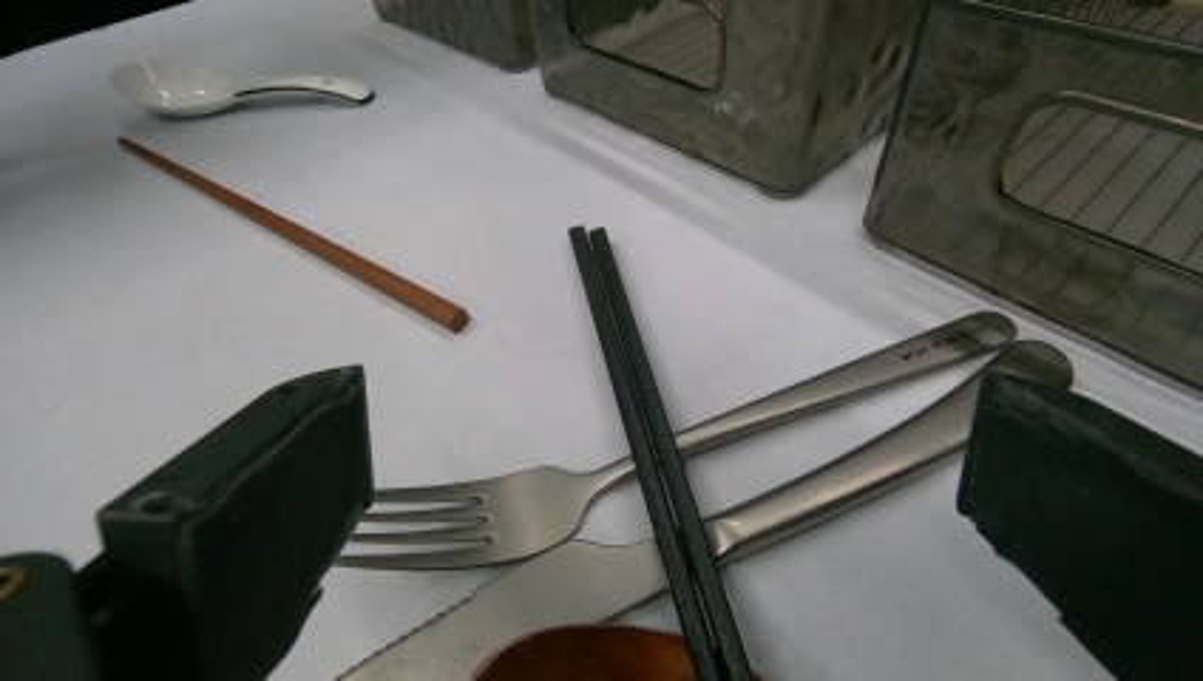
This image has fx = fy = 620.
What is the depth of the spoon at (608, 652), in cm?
12.0
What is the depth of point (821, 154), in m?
0.222
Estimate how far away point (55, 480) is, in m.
0.178
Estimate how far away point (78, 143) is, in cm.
32.7
